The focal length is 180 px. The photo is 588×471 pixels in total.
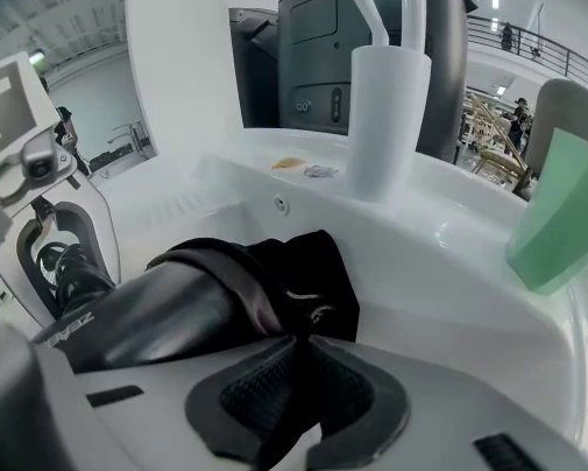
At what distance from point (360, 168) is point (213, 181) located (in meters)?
0.306

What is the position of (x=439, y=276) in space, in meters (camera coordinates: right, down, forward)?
(0.100, 0.027, 0.097)

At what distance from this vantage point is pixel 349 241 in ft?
0.495

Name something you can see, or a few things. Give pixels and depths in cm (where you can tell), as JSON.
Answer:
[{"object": "black bag", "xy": [300, 269]}, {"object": "green cup", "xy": [571, 211]}, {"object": "white cup", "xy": [388, 125], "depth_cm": 9.8}]

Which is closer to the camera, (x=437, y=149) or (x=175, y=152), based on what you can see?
(x=437, y=149)

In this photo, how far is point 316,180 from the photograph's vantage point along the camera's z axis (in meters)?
0.180

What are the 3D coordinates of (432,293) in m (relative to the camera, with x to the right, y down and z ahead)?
(0.101, 0.041, 0.103)

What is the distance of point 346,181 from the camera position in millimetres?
150

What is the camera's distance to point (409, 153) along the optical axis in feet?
0.359

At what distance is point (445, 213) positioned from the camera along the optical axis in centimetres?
11.8

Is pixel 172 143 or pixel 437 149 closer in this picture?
pixel 437 149

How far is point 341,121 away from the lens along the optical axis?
16.38 inches

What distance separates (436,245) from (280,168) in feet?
0.618

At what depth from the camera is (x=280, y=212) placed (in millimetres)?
217

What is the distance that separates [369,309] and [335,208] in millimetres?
104

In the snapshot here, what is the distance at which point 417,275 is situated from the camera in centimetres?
11.0

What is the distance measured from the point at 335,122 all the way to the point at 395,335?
1.629 ft

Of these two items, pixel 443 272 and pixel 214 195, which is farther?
pixel 214 195
